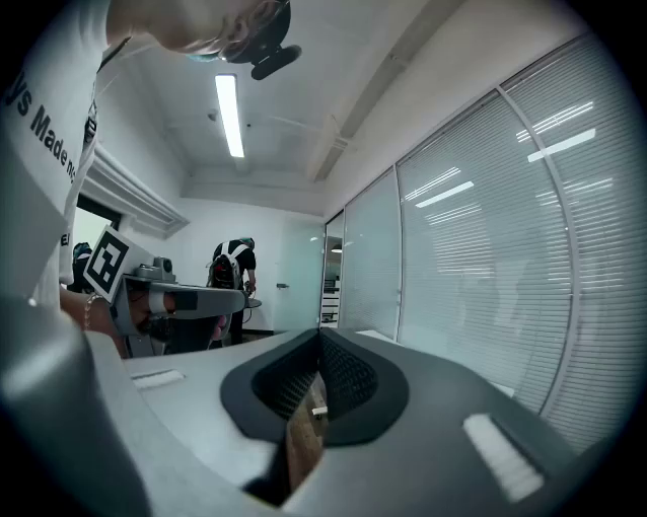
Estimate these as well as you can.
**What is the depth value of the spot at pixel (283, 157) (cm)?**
around 277.5 cm

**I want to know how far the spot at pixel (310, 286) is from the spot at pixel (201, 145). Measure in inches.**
around 143.6 in

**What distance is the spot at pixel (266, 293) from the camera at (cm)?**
around 280.1 cm

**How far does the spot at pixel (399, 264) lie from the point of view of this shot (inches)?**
around 48.9 in

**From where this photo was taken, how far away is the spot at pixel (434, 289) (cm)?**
around 91.0 cm

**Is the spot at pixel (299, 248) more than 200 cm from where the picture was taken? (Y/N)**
Y

